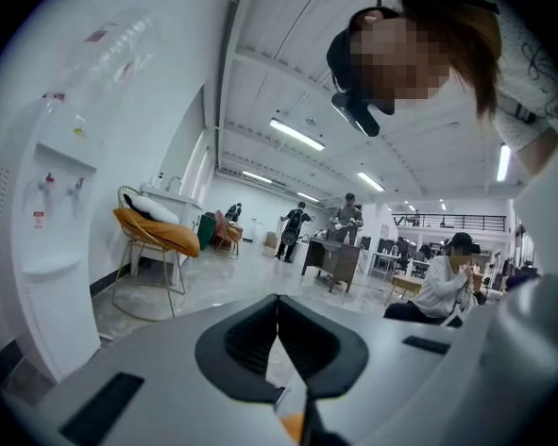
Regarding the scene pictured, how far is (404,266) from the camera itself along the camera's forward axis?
3.63m

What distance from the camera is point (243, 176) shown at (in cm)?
489.8

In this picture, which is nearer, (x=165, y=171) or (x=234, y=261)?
(x=165, y=171)

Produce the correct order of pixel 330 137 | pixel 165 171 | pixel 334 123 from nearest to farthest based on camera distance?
pixel 165 171, pixel 334 123, pixel 330 137

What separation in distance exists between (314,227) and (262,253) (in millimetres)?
2330

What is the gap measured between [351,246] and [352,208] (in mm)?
921

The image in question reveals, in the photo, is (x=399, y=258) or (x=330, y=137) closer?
(x=330, y=137)

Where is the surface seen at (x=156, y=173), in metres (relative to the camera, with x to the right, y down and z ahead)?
(-1.209, -0.497, 1.113)

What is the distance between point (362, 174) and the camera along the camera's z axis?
3278mm

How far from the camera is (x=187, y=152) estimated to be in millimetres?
2214

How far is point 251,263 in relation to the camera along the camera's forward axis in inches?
103.40

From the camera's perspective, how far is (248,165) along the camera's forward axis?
4743 millimetres

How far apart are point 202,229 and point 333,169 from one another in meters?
3.88

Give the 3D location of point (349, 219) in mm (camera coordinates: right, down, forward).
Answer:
(1345, -78, 2552)

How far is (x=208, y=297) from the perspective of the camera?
41.34 inches

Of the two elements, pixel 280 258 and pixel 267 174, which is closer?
pixel 280 258

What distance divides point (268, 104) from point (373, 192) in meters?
4.53

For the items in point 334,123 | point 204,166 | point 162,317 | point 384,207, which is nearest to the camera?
point 162,317

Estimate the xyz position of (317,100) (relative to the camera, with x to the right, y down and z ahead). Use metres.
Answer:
(0.636, -2.021, 1.892)

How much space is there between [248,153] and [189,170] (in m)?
2.10

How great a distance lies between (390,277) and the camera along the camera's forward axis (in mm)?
3658

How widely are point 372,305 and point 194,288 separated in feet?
7.20

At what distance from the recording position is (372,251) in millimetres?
4301
